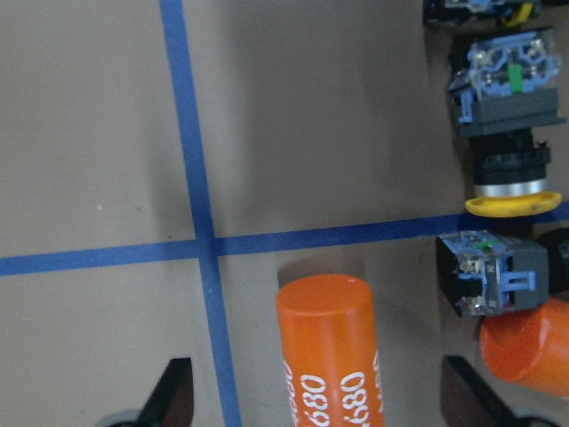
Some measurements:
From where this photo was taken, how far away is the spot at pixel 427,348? 228 millimeters
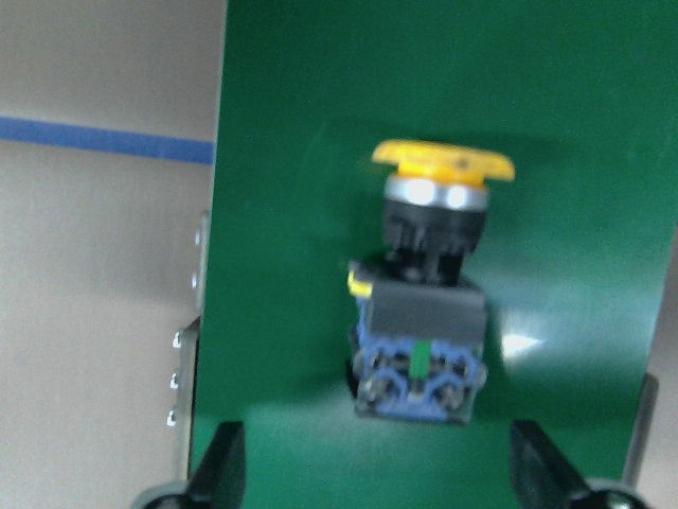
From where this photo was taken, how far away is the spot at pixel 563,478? 123 millimeters
